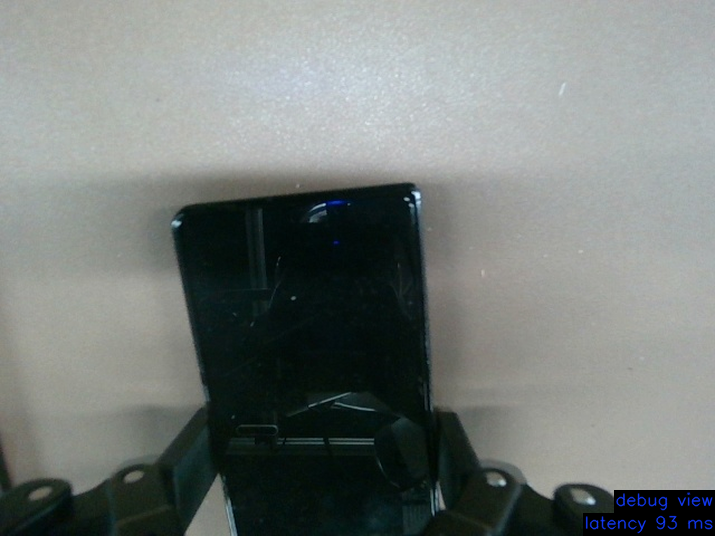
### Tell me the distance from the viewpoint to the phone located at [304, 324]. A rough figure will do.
around 0.13 m

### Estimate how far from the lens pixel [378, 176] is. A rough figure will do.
around 0.13 m

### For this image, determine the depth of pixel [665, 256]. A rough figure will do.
around 0.14 m

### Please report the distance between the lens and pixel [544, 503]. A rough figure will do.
around 0.11 m

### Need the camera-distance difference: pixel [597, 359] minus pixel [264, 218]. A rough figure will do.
around 0.03 m

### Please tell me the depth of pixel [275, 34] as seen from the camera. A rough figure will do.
around 0.12 m

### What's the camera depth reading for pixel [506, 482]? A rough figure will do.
around 0.11 m

